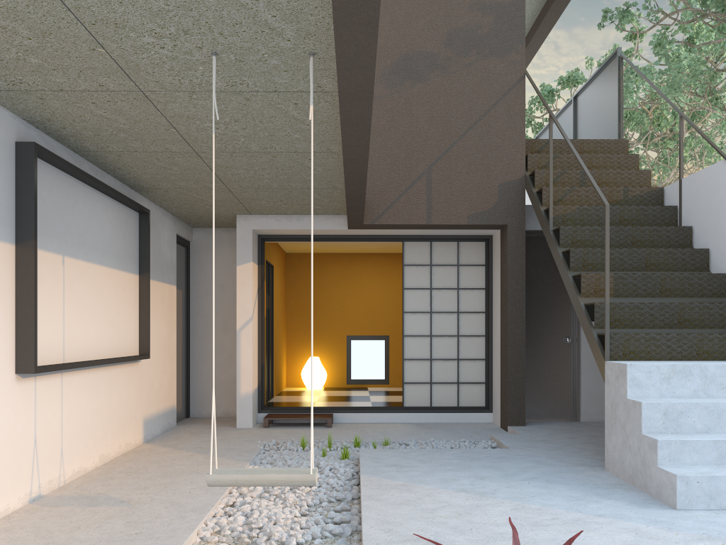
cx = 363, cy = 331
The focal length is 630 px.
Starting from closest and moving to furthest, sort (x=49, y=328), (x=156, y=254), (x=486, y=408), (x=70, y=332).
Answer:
(x=49, y=328) < (x=70, y=332) < (x=156, y=254) < (x=486, y=408)

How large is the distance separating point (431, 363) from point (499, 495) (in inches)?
134

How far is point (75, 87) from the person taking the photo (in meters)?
3.07

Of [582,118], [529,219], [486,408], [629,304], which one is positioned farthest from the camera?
[582,118]

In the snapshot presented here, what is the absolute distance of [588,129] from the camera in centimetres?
757

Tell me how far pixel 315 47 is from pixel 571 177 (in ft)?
12.9

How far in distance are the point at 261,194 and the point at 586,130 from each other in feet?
14.4

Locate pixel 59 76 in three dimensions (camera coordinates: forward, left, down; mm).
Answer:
(2936, 1422, -1197)

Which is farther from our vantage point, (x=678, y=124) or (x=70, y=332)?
(x=678, y=124)

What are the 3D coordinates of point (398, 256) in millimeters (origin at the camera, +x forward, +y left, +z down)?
(9610, -550, -1153)

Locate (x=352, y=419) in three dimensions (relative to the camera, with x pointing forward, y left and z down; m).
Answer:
(6.80, 0.11, 0.95)

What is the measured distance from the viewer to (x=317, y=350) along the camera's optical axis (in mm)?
9596

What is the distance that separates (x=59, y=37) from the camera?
100 inches

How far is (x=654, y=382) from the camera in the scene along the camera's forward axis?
3.86 meters

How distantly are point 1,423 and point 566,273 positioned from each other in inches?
157

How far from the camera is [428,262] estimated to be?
22.7 ft

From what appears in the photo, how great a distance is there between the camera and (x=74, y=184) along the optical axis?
13.6 feet

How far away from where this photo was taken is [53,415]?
3894 millimetres

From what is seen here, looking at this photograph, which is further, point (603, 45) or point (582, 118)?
point (603, 45)

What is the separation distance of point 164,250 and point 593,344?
13.4 feet

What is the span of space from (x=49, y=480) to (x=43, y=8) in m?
2.70

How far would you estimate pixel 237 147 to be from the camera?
13.3ft

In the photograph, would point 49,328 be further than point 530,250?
No
